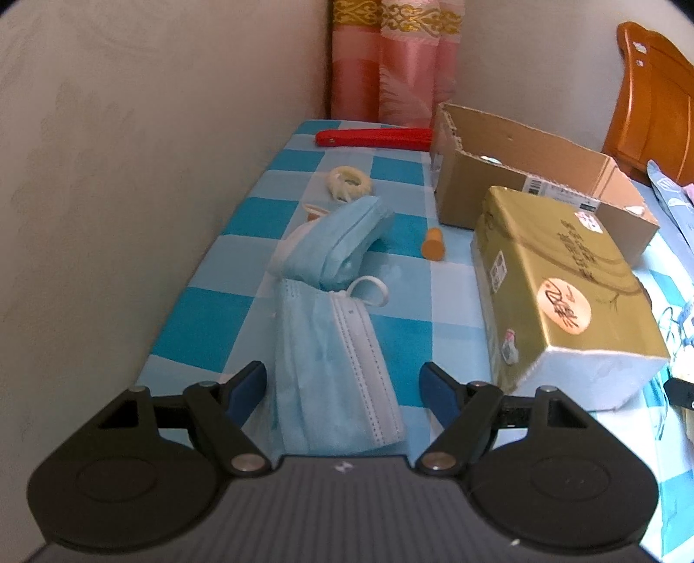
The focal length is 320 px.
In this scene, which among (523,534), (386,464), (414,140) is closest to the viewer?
(523,534)

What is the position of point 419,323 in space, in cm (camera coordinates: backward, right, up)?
(-18.9, 4.5, -1.9)

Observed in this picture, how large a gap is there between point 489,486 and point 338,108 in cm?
62.4

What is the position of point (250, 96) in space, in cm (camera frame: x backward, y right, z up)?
(-24.7, -8.5, 17.9)

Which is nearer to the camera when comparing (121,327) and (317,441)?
(317,441)

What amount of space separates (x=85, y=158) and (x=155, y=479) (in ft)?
0.428

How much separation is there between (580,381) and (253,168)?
1.022 ft

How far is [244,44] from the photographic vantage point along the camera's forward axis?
0.670 feet

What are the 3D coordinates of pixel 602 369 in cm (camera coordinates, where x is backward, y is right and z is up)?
(-11.1, 12.0, -3.6)

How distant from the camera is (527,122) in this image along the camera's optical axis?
909 millimetres

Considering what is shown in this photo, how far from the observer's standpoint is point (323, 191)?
0.288 metres

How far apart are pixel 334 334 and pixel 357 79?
536mm

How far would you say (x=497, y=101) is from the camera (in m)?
0.881

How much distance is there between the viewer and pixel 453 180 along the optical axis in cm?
22.4

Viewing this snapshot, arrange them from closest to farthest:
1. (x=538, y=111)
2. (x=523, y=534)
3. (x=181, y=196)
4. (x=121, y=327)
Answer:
(x=523, y=534)
(x=121, y=327)
(x=181, y=196)
(x=538, y=111)

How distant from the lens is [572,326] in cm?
11.3

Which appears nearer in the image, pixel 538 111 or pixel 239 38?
pixel 239 38

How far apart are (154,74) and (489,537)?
21.9 centimetres

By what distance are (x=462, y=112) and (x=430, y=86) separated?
0.677 feet

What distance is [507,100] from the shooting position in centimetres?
87.0

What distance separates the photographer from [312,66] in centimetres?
41.0

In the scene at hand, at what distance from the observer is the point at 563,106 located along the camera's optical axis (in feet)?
2.672

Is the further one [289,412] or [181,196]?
[181,196]
